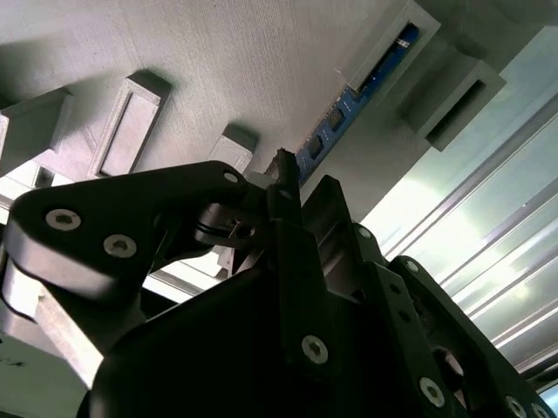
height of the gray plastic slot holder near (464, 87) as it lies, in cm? 2.7
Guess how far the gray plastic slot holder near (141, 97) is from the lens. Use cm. 15.1
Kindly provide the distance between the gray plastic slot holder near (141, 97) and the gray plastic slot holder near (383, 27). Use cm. 10.4
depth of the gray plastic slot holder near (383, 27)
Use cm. 13.1
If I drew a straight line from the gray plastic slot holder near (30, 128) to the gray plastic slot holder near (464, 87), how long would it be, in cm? 18.0
